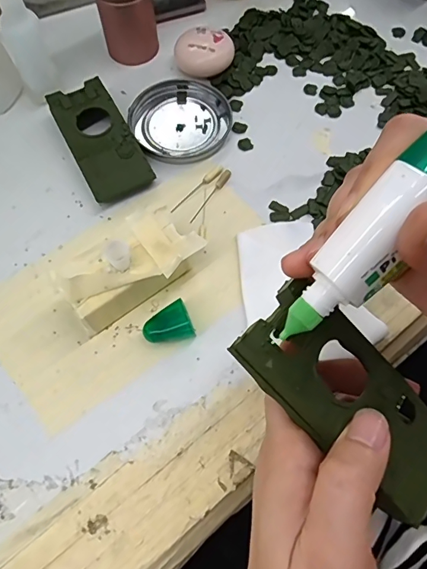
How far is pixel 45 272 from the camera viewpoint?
30.1 centimetres

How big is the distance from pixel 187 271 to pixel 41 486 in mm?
153

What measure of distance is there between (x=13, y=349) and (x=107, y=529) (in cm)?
12.2

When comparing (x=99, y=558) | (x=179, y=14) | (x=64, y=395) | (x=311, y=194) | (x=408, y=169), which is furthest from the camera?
(x=179, y=14)

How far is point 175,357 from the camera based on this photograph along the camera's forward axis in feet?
0.907

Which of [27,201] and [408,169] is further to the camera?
[27,201]

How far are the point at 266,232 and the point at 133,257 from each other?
0.319ft

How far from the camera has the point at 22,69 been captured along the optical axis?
34.2cm

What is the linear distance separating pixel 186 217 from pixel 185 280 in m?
0.048

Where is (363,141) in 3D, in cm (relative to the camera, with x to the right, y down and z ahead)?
(11.6, -11.1, 34.2)

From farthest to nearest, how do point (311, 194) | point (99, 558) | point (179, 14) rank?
point (179, 14) → point (311, 194) → point (99, 558)

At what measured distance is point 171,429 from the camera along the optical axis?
0.258m

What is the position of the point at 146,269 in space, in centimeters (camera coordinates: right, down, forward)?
(-4.0, -0.9, 26.4)

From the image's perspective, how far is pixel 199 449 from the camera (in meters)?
0.254

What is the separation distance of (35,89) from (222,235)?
0.196 m

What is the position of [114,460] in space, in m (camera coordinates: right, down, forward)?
(-0.056, 0.101, 0.251)

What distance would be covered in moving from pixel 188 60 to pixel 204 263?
179 millimetres

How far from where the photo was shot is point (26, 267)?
0.302 meters

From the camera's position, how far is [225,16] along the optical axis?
1.333 ft

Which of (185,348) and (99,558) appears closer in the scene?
(99,558)

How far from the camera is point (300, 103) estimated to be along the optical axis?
14.25 inches

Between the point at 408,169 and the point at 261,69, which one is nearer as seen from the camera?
the point at 408,169

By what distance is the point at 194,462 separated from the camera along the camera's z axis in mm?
251
